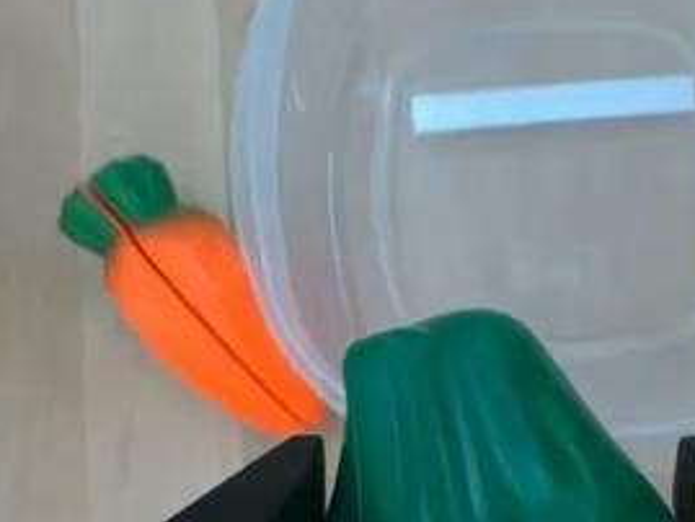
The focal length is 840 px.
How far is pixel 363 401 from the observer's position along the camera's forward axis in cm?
9.9

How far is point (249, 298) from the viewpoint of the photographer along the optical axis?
223 mm

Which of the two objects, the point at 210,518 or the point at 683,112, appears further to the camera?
the point at 683,112

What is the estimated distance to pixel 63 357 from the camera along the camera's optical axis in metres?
0.262

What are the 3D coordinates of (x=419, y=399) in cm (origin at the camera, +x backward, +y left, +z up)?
(-9.5, -0.8, -1.6)

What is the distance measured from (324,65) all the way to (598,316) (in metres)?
0.115

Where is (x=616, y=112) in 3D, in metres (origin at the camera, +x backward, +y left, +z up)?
(-0.257, -0.084, 0.046)

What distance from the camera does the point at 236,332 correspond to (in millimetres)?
221

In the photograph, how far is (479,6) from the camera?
0.889 ft

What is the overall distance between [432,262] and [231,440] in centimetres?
8.0

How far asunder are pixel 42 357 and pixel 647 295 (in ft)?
0.601

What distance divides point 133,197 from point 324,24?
0.083 metres

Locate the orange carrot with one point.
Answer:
[192,303]

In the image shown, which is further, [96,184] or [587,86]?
[587,86]

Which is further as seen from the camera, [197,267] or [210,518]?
[197,267]

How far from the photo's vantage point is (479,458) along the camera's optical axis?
9.0 cm

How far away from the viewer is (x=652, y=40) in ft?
0.857

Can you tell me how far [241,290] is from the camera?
22.4 centimetres
